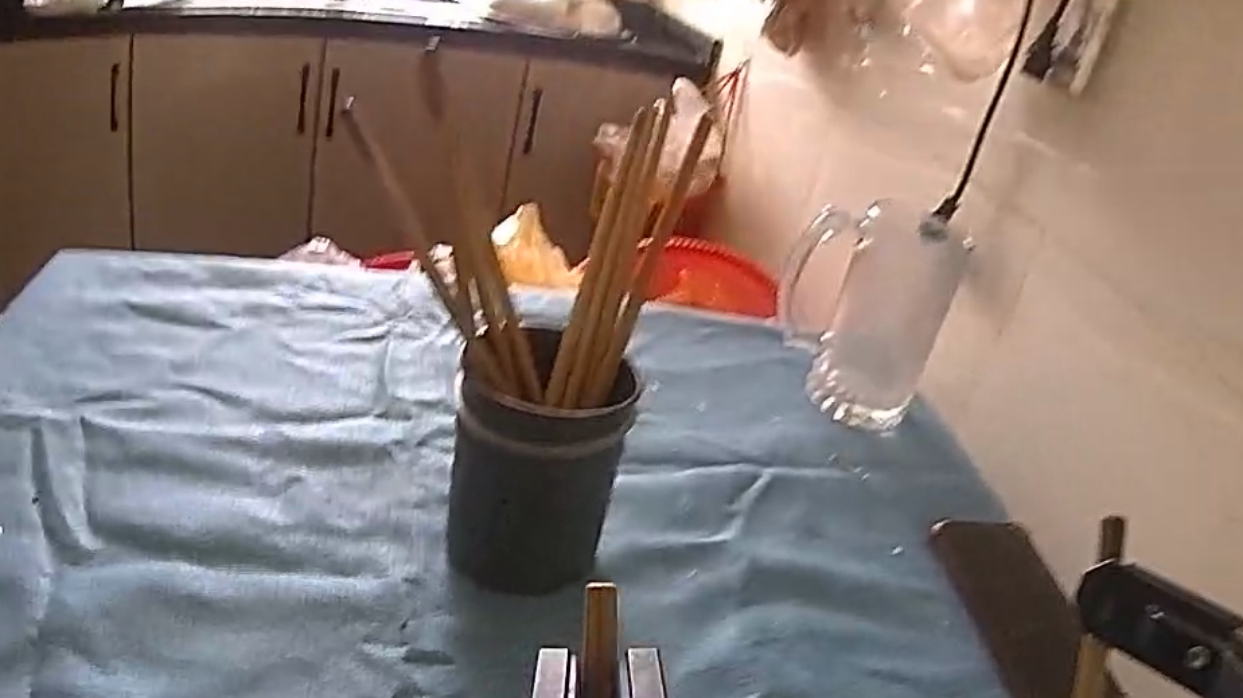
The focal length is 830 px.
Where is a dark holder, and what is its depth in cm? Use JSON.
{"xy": [534, 470], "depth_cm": 34.8}
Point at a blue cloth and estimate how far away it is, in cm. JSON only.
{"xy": [137, 628], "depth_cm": 31.4}
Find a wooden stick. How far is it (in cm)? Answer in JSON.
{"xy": [1087, 694], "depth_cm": 18.1}
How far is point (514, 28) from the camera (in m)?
1.365
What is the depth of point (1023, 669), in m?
0.407
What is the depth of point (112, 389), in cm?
43.6
